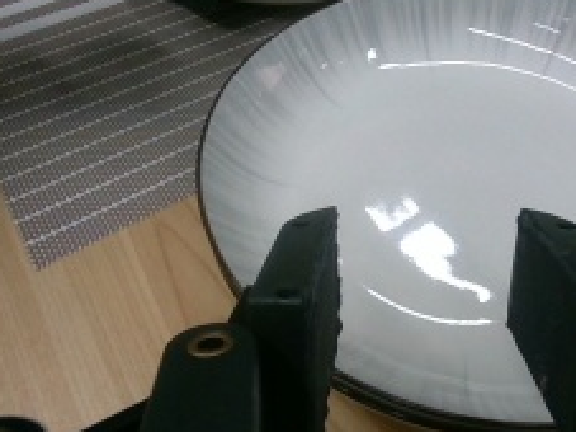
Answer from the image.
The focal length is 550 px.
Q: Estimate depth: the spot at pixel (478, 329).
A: 158 mm
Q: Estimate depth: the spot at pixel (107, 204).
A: 221 mm
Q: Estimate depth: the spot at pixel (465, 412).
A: 117 mm
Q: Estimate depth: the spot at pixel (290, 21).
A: 288 mm
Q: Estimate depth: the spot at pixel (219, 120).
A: 184 mm
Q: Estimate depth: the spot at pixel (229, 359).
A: 65 mm
